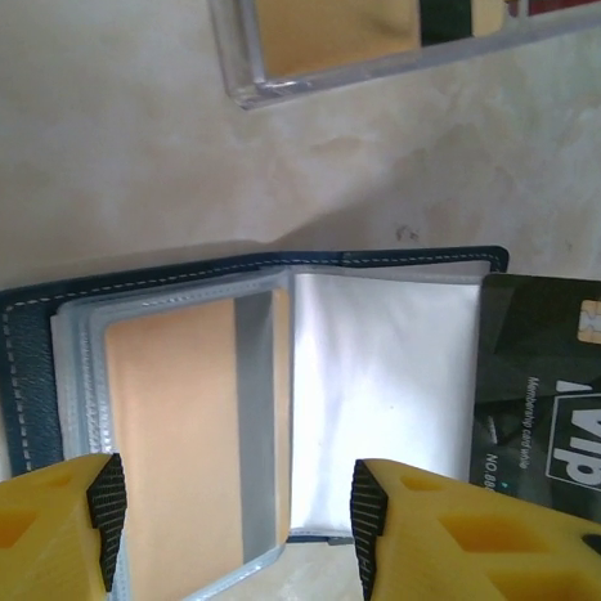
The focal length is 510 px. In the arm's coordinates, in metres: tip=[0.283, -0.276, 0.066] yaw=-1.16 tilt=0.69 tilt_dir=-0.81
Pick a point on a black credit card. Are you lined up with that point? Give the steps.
Black credit card: at (552, 395)
Where the gripper would land if lowered straight down: (136, 403)
Offset right in the image: about 0.093 m
Offset up in the image: about -0.002 m
Image right, in the arm's axes = (cos(yaw), sin(yaw)) = (cos(-1.16), sin(-1.16)) = (0.399, -0.917)
Image up, in the arm's axes = (-sin(yaw), cos(yaw)) = (0.917, 0.399)
Move = offset right * image right + offset up * image up = 0.093 * (0.399, -0.917) + (-0.002) * (0.917, 0.399) = (0.035, -0.086) m
Goal = tip + move = (0.283, -0.276) + (0.035, -0.086) = (0.318, -0.362) m
Distance to move = sqrt(0.035^2 + (-0.086)^2) = 0.093 m
Lined up (within 0.02 m)? 0.093 >= 0.02, so no
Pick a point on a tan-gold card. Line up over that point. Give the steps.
Tan-gold card: at (171, 434)
Where the gripper would land if lowered straight down: (136, 403)
Offset right in the image: about 0.009 m
Offset up in the image: about -0.012 m
Image right, in the arm's axes = (cos(yaw), sin(yaw)) = (cos(-1.16), sin(-1.16)) = (0.399, -0.917)
Image up, in the arm's axes = (-sin(yaw), cos(yaw)) = (0.917, 0.399)
Move = offset right * image right + offset up * image up = 0.009 * (0.399, -0.917) + (-0.012) * (0.917, 0.399) = (-0.007, -0.013) m
Goal = tip + move = (0.283, -0.276) + (-0.007, -0.013) = (0.276, -0.289) m
Distance to move = sqrt((-0.007)^2 + (-0.013)^2) = 0.015 m
Lined up before moving (within 0.02 m)? 0.015 < 0.02, so yes
